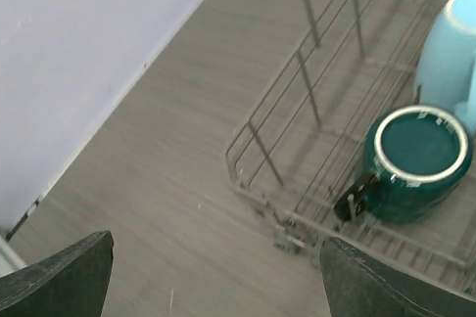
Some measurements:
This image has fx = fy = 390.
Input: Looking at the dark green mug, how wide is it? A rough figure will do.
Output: 7 cm
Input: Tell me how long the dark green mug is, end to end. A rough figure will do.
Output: 11 cm
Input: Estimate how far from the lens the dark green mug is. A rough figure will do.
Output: 30 cm
